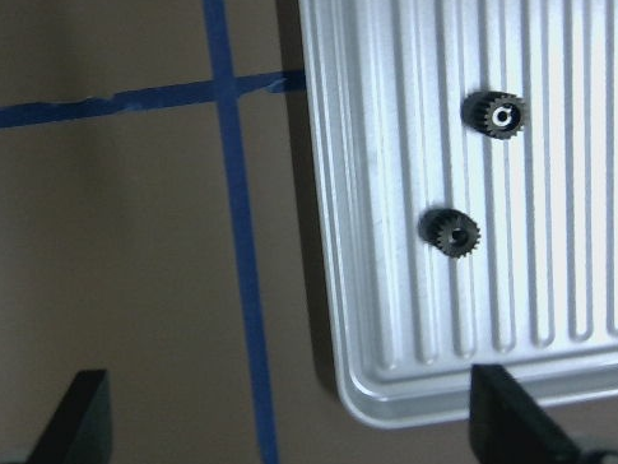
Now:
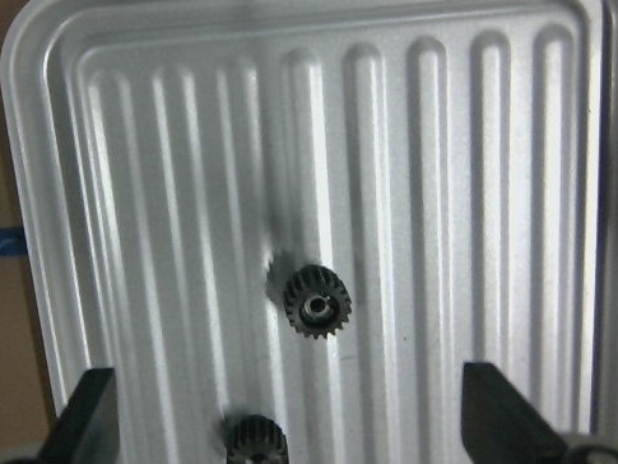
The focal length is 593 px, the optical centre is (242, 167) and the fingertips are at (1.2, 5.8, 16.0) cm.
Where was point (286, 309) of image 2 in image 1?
[477, 124]
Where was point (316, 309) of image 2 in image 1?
[502, 119]
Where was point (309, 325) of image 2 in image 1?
[497, 130]
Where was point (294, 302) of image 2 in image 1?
[485, 116]
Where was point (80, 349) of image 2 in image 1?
[342, 155]
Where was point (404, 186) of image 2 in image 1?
[559, 29]
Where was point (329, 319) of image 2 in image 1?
[511, 125]
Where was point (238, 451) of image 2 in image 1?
[445, 227]
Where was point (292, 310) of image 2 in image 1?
[483, 122]
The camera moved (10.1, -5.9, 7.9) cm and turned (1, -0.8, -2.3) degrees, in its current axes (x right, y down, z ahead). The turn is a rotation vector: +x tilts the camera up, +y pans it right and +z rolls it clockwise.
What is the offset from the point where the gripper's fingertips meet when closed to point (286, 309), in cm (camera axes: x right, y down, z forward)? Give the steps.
Match in image 1: (477, 124)
Lens distortion: small
With the camera's turn undone = (477, 124) rotated by (-1, 0.8, 2.3) degrees = (488, 144)
Parallax in x = 488 − 286 = 202 px
Pixels from centre = 488 − 242 = 246 px
Depth = (focal length × move right − pixels from centre × move ahead) / parallax = (593 × 10.1 − 246 × 7.9) / 202 = (5989.3 − 1943.4) / 202 = 4045.9 / 202 = 20.0 cm
Right of the camera = (x − centre x) × depth / focal length = (286 − 242) × 20.0 / 593 = 1.5 cm
Down from the camera = (y − centre y) × depth / focal length = (309 − 167) × 20.0 / 593 = 4.8 cm
Offset = (right, down, depth) − fingertips = (1.5, 4.8, 20.0) − (1.2, 5.8, 16.0) = (0.3, -1.0, 4.0) cm
Between the fingers? no
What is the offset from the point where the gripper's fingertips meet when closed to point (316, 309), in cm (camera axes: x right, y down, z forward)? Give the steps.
Match in image 1: (502, 119)
Lens distortion: small
With the camera's turn undone = (502, 119) rotated by (-1, 0.8, 2.3) degrees = (513, 140)
Parallax in x = 513 − 316 = 197 px
Pixels from centre = 513 − 242 = 271 px
Depth = (focal length × move right − pixels from centre × move ahead) / parallax = (593 × 10.1 − 271 × 7.9) / 197 = (5989.3 − 2140.9) / 197 = 3848.4 / 197 = 19.5 cm
Right of the camera = (x − centre x) × depth / focal length = (316 − 242) × 19.5 / 593 = 2.4 cm
Down from the camera = (y − centre y) × depth / focal length = (309 − 167) × 19.5 / 593 = 4.7 cm
Offset = (right, down, depth) − fingertips = (2.4, 4.7, 19.5) − (1.2, 5.8, 16.0) = (1.2, -1.1, 3.5) cm
Between the fingers? no
